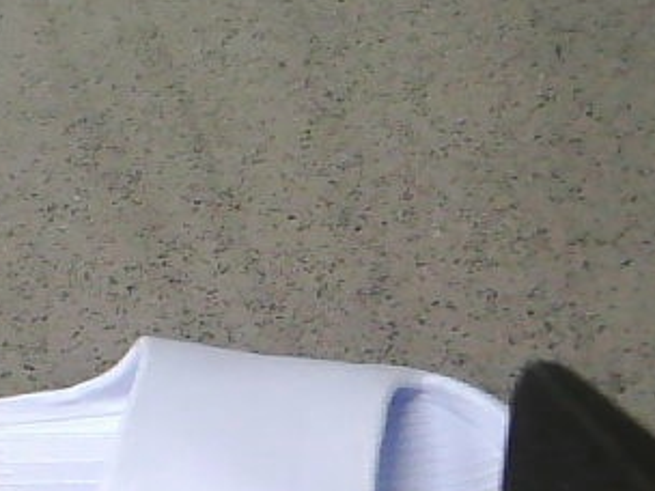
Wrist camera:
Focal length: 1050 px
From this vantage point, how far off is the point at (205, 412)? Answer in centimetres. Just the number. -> 31.0
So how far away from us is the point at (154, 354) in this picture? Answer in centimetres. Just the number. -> 32.9
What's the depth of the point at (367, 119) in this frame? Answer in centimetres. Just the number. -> 47.7
